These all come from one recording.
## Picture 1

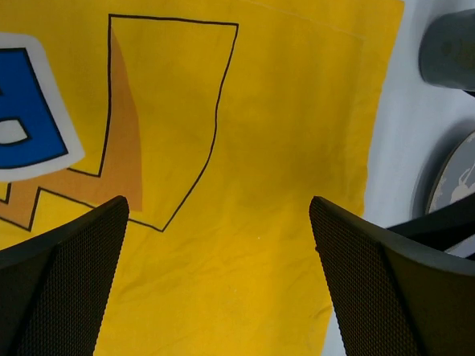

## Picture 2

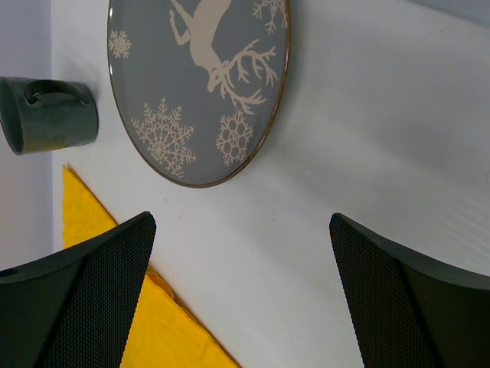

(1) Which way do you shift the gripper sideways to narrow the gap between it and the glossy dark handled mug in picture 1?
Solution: Right
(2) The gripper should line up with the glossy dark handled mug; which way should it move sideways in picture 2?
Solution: Left
